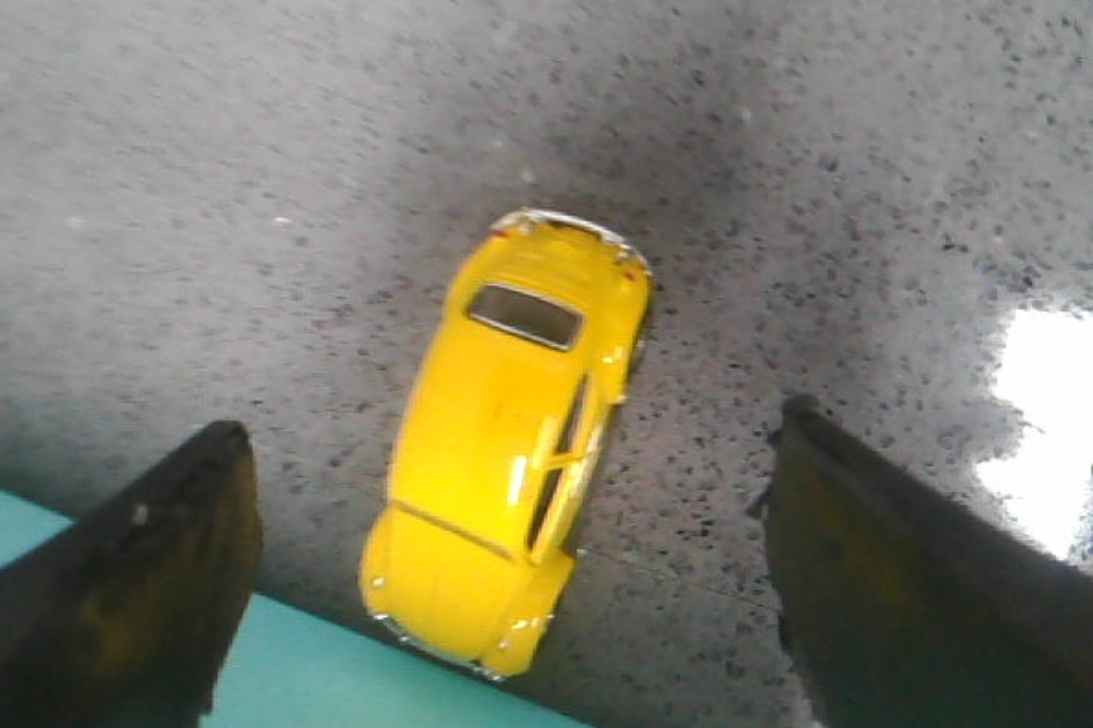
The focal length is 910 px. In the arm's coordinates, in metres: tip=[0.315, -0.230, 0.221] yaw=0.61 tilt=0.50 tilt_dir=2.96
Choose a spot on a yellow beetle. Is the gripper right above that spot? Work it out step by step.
Yellow beetle: at (522, 378)
Where the gripper would land: (647, 411)
Offset right in the picture ≈ -0.018 m
Offset up in the picture ≈ 0.010 m
Picture right, in the arm's axes = (cos(yaw), sin(yaw)) = (cos(0.61), sin(0.61)) = (0.820, 0.573)
Picture up, in the arm's axes = (-sin(yaw), cos(yaw)) = (-0.573, 0.820)
Move = offset right * picture right + offset up * picture up = -0.018 * (0.820, 0.573) + 0.010 * (-0.573, 0.820) = (-0.020, -0.002) m
New position = tip + move = (0.315, -0.230) + (-0.020, -0.002) = (0.295, -0.232) m
Distance to move = sqrt((-0.020)^2 + (-0.002)^2) = 0.02010 m
Lined up (within 0.02 m)? 0.02010 >= 0.02, so no
